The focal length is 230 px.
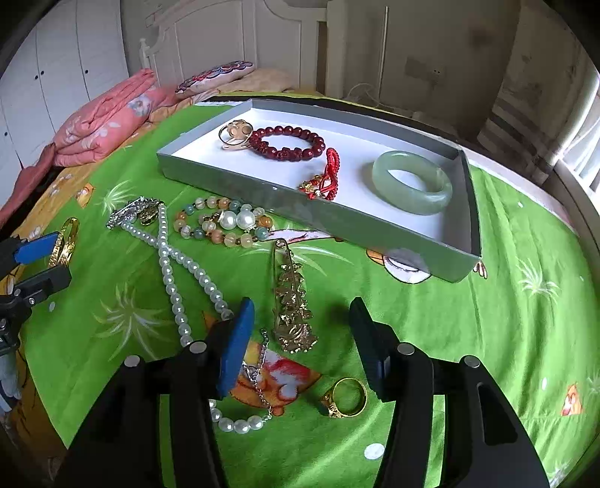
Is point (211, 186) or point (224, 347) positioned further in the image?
point (211, 186)

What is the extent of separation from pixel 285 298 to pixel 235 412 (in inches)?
2.78

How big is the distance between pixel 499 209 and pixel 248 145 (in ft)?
0.976

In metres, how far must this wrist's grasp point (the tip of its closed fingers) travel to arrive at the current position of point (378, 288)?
0.049

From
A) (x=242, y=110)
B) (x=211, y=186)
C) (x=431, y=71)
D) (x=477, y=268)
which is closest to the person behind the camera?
(x=477, y=268)

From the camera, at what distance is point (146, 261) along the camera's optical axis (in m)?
0.147

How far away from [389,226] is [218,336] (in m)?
0.109

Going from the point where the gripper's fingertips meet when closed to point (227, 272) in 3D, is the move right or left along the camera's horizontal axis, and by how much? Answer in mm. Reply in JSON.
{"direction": "left", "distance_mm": 49}

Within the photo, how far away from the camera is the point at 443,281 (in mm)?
138

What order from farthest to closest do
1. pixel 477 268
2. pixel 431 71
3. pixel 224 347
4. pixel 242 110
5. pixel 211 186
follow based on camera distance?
pixel 431 71
pixel 242 110
pixel 211 186
pixel 477 268
pixel 224 347

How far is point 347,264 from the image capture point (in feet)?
0.486

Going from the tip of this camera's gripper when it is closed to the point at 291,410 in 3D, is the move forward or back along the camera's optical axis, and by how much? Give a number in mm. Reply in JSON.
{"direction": "back", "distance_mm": 35}

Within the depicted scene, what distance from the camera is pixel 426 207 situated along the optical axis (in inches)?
6.58

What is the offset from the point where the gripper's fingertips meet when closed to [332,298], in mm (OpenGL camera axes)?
(17, 7, -4)

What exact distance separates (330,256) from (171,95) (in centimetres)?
129.6

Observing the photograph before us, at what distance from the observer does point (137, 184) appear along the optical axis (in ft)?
0.699

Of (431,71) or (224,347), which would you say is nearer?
(224,347)

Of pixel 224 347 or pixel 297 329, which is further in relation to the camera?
pixel 297 329

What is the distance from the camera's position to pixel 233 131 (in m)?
0.236

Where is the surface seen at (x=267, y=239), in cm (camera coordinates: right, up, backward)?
(-2.4, 0.6, -16.0)

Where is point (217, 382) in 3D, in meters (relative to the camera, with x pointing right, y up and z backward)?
(-0.029, -0.046, -0.065)

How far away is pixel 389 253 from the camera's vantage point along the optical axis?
14.8cm

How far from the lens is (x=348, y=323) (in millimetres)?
123

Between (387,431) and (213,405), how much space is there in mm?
90

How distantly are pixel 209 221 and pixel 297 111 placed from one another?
0.685ft

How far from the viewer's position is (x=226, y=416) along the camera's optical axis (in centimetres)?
9.1

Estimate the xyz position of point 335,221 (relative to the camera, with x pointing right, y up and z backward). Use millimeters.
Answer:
(22, 17, -149)
